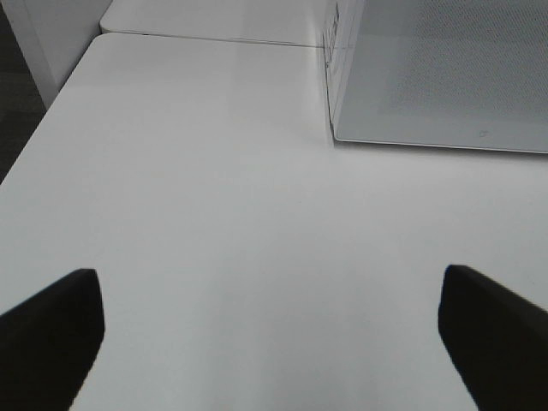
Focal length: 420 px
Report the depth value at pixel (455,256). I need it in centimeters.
43.8 centimeters
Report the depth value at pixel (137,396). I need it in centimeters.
32.8 centimeters
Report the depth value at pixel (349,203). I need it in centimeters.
47.9 centimeters
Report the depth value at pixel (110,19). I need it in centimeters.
71.9 centimeters
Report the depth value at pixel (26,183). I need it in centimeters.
46.8 centimeters
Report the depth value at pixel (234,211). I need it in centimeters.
46.1 centimeters
